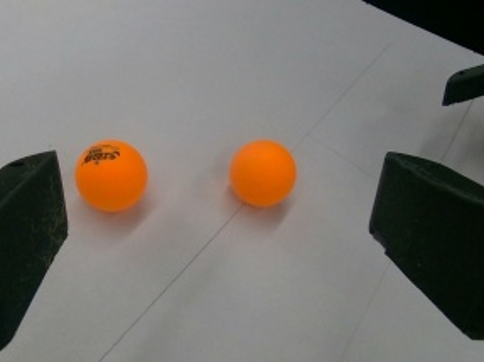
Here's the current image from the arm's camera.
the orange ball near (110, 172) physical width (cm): 4
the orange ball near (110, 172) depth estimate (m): 0.19
